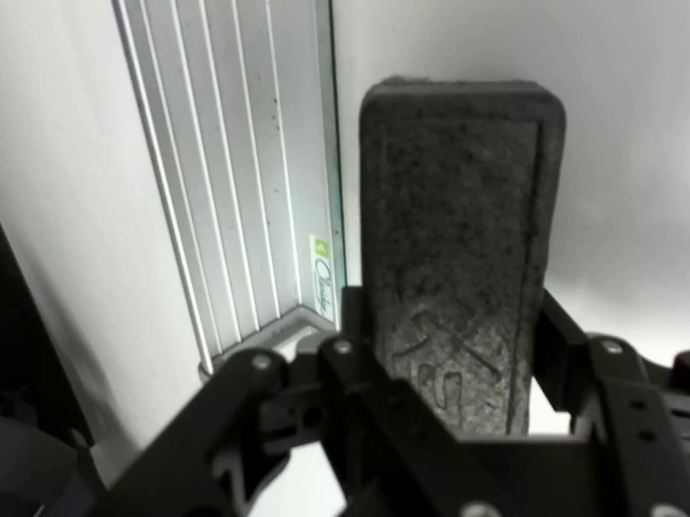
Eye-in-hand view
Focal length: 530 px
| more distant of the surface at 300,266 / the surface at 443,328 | The surface at 300,266. |
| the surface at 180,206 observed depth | 215 mm. |
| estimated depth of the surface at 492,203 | 141 mm. |
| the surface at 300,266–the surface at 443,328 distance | 131 mm. |
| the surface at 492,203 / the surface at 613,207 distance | 54 mm. |
